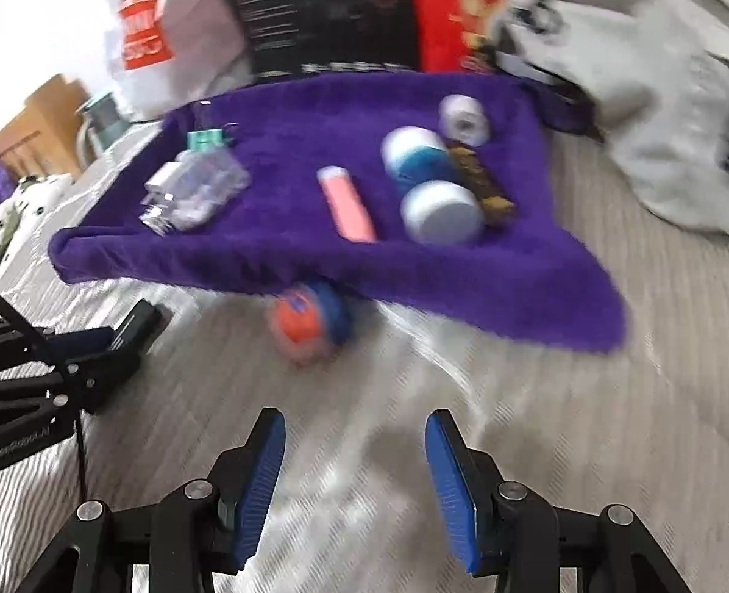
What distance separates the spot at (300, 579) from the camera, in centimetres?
Roughly 11.6 centimetres.
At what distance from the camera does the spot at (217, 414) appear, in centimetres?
Roughly 16.6 centimetres.
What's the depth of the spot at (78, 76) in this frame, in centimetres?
Roughly 60.0 centimetres.
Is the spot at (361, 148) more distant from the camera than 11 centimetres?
Yes.
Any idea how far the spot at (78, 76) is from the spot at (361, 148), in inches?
Roughly 34.9 inches.
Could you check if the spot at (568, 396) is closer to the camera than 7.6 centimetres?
No.
